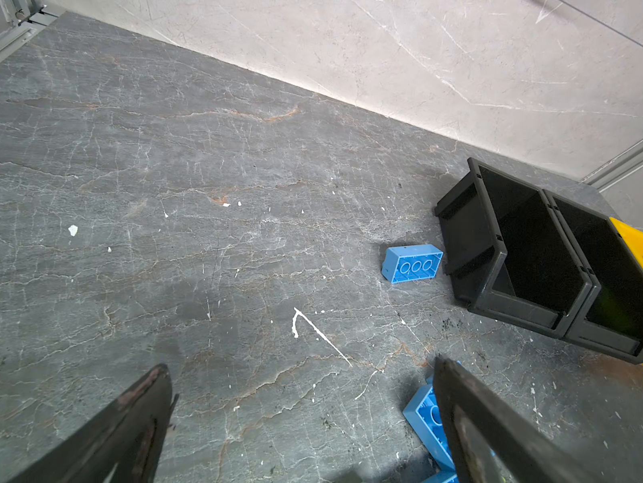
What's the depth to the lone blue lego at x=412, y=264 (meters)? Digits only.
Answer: 0.301
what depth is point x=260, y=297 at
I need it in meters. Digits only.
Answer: 0.248
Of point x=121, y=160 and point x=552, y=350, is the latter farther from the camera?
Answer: Yes
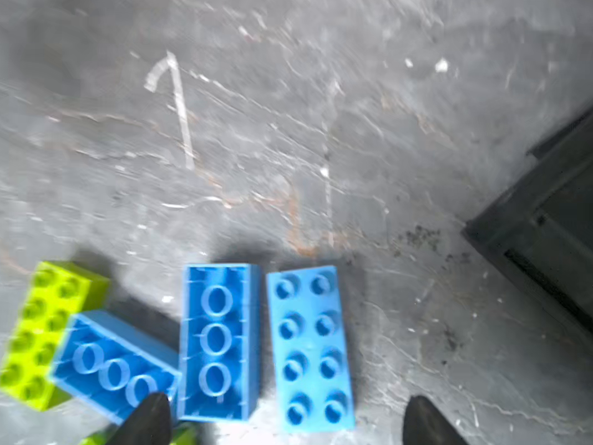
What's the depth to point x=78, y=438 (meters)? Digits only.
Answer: 0.203
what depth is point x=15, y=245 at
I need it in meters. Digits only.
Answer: 0.224
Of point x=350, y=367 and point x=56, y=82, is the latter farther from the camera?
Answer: Yes
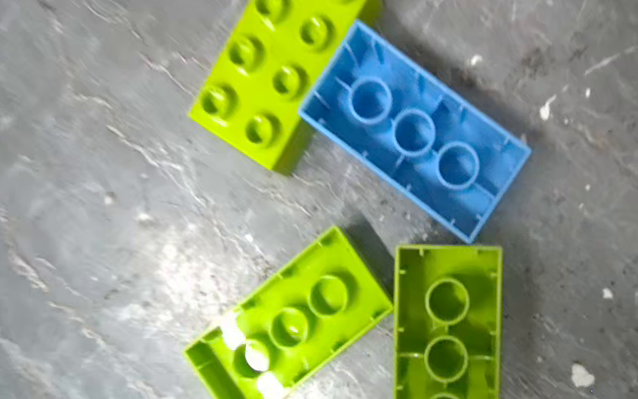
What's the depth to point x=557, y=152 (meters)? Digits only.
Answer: 0.161
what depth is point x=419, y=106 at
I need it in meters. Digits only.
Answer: 0.160
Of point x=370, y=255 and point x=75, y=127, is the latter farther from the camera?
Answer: Yes
